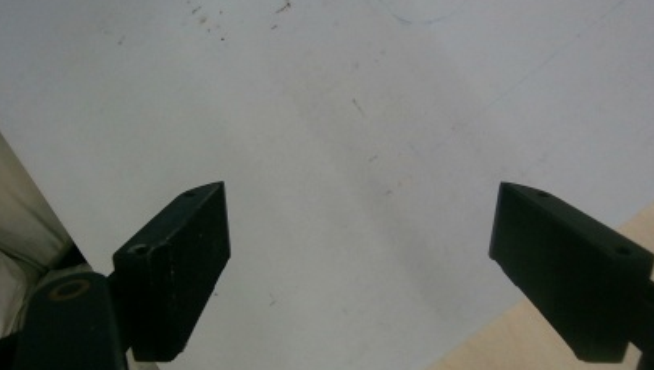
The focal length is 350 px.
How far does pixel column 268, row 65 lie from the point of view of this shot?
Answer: 26.6 cm
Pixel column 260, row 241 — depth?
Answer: 26.0 cm
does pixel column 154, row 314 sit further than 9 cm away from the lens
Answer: no
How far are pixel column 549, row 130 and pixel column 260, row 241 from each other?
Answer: 22.5 cm
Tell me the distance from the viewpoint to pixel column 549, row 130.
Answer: 25.1 cm
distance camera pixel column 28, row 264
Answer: 44.7 cm
